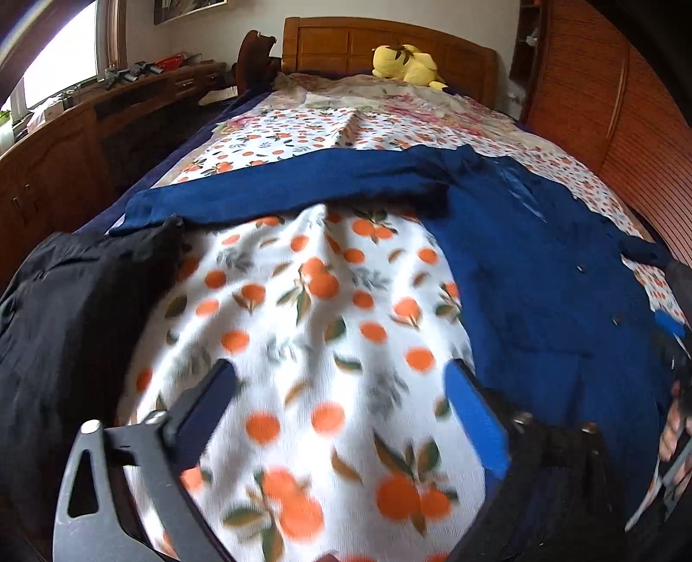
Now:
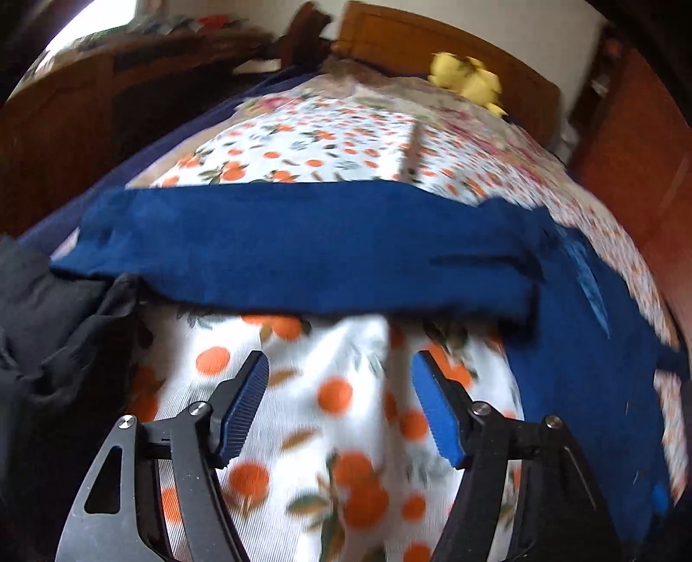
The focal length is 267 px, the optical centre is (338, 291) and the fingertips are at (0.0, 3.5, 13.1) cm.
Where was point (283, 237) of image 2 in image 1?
[262, 187]
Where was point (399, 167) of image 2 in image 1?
[335, 141]
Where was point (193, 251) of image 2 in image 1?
[209, 204]
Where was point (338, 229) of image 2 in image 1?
[294, 176]
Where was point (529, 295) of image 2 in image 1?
[431, 186]
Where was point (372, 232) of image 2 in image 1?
[315, 173]
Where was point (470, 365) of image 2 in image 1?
[390, 226]
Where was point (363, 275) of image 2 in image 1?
[310, 191]
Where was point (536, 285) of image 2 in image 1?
[446, 184]
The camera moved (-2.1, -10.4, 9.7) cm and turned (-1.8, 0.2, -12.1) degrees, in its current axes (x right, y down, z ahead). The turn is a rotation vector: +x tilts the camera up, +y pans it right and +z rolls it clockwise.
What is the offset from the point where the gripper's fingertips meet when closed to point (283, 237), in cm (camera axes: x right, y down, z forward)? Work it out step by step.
Match in image 1: (262, 187)
Lens distortion: too large to triangulate
Depth by eye: about 17.6 cm
Right of the camera: about -3.7 cm
Down from the camera: about -3.7 cm
Offset = (right, down, depth) - fingertips = (-3.7, -3.7, 17.6) - (0.0, 3.5, 13.1) = (-3.7, -7.2, 4.5) cm
Is that point where the fingertips would close? no
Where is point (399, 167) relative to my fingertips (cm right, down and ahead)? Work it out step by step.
Match in image 1: (335, 141)
Lens distortion: too large to triangulate
Depth by eye: about 26.7 cm
Right of the camera: about 6.7 cm
Down from the camera: about -13.7 cm
Offset = (right, down, depth) - fingertips = (6.7, -13.7, 26.7) - (0.0, 3.5, 13.1) = (6.7, -17.2, 13.6) cm
Is that point where the fingertips would close? no
